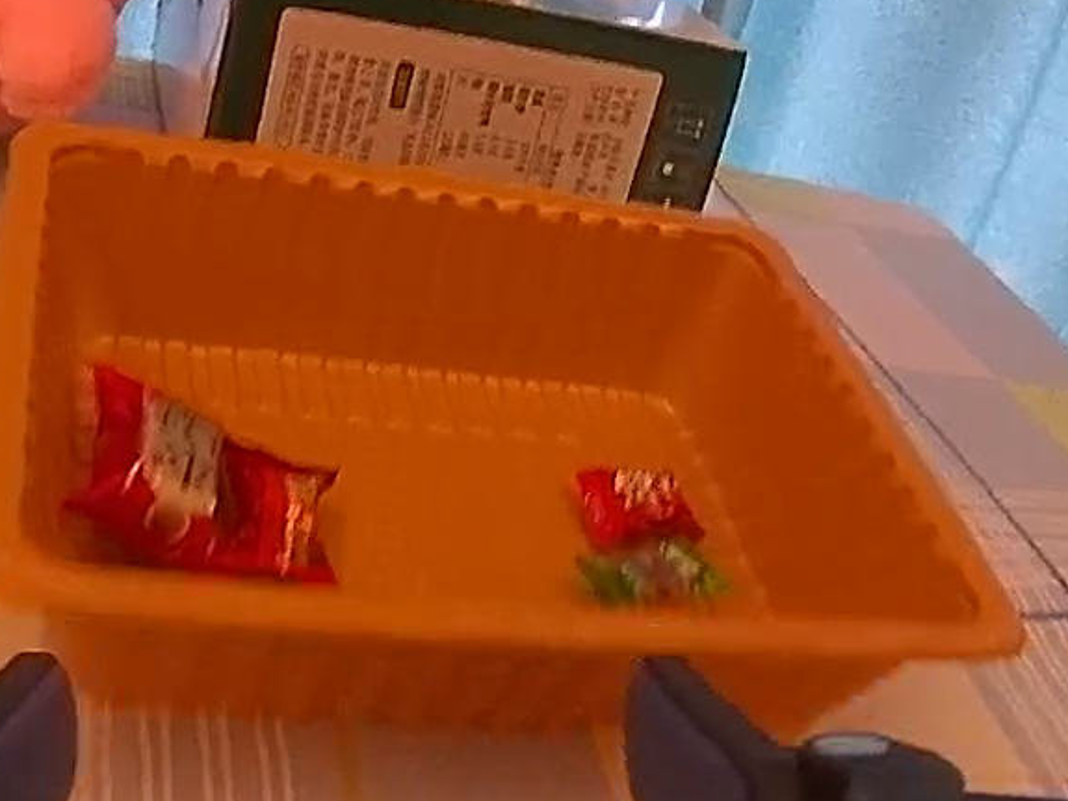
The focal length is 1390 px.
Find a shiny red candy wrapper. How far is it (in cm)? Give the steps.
Pixel: (190, 498)
Opposite edges: (93, 447), (327, 561)
Size in pixels = √((327 - 93)² + (561 - 447)²) = 260 px
Real size ≈ 7.2 cm
Distance from the camera = focal length · real size / size in pixels = 1390 · 7.2 / 260 = 38.5 cm
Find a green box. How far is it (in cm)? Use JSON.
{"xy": [552, 71], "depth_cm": 51.1}
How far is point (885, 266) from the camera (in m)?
0.714
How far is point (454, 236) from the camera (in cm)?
46.6
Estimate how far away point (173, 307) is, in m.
0.458
